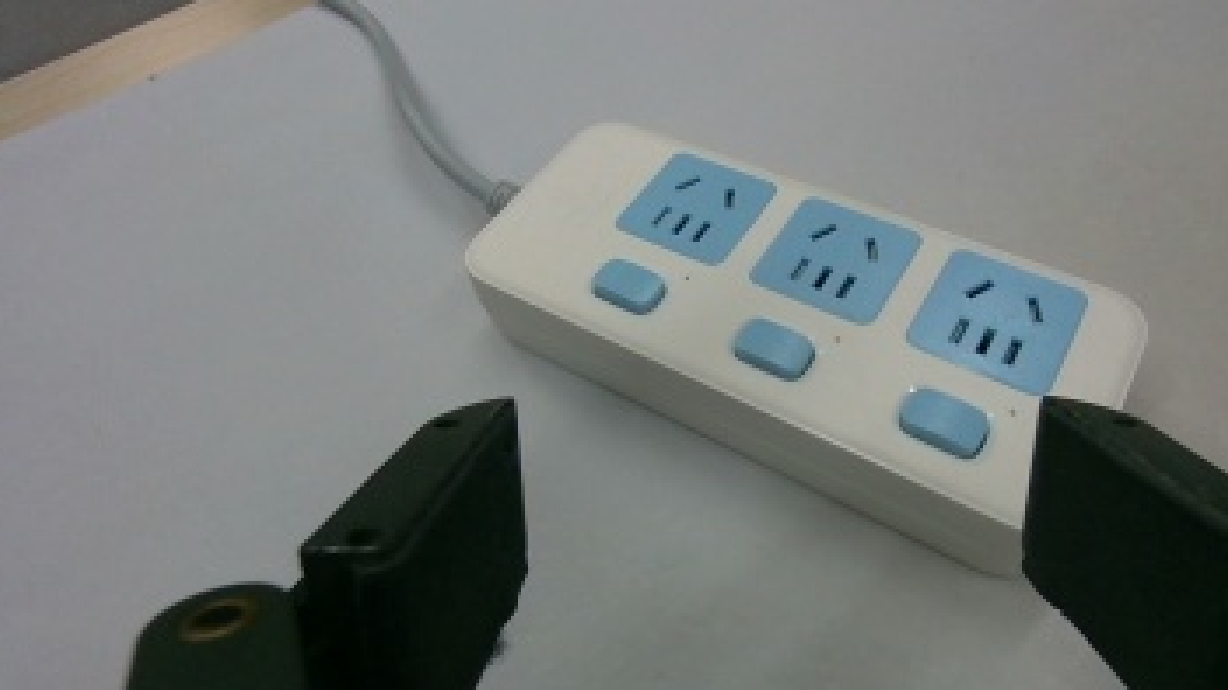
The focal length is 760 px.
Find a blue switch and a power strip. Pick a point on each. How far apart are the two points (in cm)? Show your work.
Blue switch: at (946, 422), depth ≈ 16.5 cm
Power strip: at (858, 345), depth ≈ 18.0 cm
Difference in the image plane ≈ 2.4 cm
Depth difference = 18.0 - 16.5 = 1.5 cm
Straight-line distance = √(difference in the image plane² + depth difference²) = √(2.4² + 1.5²) = 2.8 cm
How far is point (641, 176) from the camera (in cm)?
21.8
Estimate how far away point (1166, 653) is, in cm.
7.7
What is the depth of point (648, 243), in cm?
20.3
